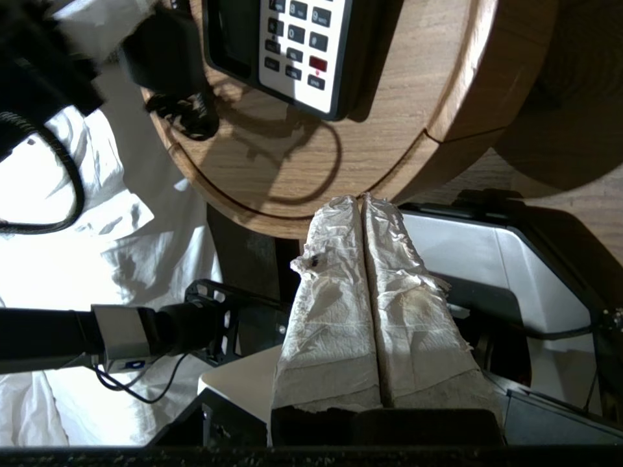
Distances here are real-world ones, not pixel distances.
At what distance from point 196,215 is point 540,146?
70.6 centimetres

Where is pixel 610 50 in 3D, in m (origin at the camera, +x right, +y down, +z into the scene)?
(0.491, -0.301, 0.663)

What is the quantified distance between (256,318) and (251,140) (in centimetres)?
37.4

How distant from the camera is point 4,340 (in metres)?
0.443

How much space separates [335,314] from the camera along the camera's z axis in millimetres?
85

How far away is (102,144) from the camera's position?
718 millimetres

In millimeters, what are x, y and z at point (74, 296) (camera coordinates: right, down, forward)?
(-492, 131, 877)

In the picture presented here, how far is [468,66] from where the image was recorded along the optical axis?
25.0cm

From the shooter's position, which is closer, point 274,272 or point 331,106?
point 331,106

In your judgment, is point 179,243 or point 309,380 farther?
point 179,243

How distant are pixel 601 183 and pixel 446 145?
1.965 ft

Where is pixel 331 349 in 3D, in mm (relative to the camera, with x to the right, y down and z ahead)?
(4, 22, 79)

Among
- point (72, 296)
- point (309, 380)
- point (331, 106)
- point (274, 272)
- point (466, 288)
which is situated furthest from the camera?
point (274, 272)

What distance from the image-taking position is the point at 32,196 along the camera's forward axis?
71.6 cm

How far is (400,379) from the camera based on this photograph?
7.4 cm

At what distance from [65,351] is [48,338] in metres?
0.027

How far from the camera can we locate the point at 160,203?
2.684 feet

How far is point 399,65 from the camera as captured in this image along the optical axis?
28.4cm

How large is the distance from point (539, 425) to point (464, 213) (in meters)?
0.315

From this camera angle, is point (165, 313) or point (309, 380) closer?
point (309, 380)

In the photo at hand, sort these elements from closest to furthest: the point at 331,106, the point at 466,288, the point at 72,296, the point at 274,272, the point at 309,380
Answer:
the point at 309,380
the point at 331,106
the point at 466,288
the point at 72,296
the point at 274,272

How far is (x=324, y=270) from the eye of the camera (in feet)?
0.313

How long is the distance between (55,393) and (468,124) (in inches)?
53.24
